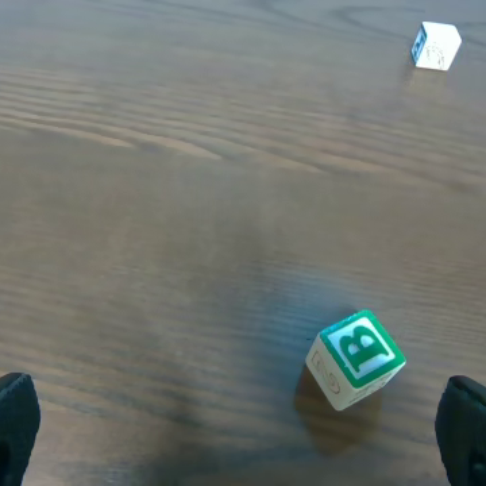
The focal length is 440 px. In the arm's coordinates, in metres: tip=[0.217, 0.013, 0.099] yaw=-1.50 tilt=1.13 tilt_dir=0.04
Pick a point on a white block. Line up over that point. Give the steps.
White block: at (439, 39)
Going straight down, the gripper lands: below the image
Gap right in the image ≈ 0.183 m
Gap up in the image ≈ 0.344 m
Image right, in the arm's axes = (cos(yaw), sin(yaw)) = (cos(-1.50), sin(-1.50)) = (0.071, -0.997)
Image up, in the arm's axes = (-sin(yaw), cos(yaw)) = (0.997, 0.071)
Move = gap right × image right + gap up × image up = 0.183 × (0.071, -0.997) + 0.344 × (0.997, 0.071) = (0.356, -0.158) m
Goal = tip + move = (0.217, 0.013) + (0.356, -0.158) = (0.573, -0.145) m
Length of the move = √(0.356² + (-0.158)²) = 0.389 m
Lined up before the move (within 0.02 m)? 0.389 ≥ 0.02, so no
